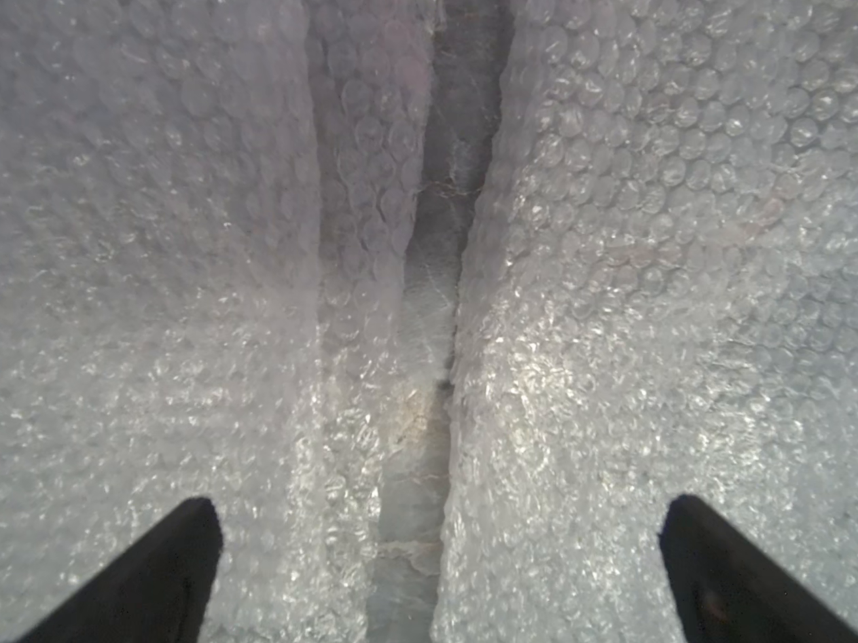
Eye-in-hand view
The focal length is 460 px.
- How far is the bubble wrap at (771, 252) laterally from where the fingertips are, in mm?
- Right by 134 millimetres
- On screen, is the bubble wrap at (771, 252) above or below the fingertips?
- Above
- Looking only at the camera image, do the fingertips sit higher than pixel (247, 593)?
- Yes
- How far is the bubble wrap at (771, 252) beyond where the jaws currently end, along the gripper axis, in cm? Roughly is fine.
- 10 centimetres
